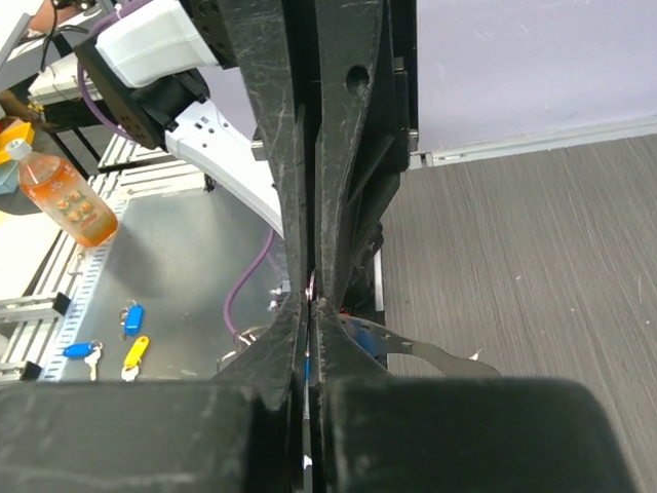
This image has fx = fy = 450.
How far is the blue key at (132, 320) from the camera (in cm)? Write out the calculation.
Actual span ≈ 4.9 cm
Opposite edges: (130, 336), (136, 304)
Apparent span = sqrt((136 - 130)^2 + (336 - 304)^2) = 33 px
Distance = focal length * actual span / apparent span = 450 * 4.9 / 33 = 66.8 cm
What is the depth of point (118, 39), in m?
0.378
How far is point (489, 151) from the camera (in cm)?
69.3
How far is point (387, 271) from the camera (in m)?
0.602
